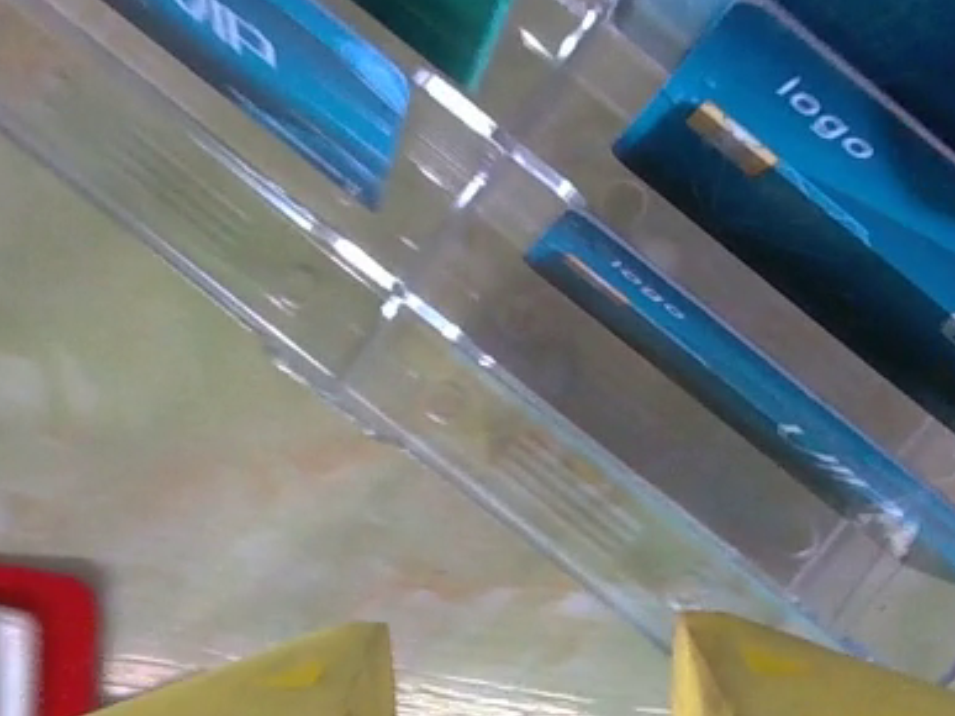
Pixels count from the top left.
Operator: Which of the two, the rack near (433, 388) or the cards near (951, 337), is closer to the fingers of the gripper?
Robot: the cards
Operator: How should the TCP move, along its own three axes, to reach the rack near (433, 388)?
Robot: 0.018 m left; 0.026 m down; 0.097 m forward
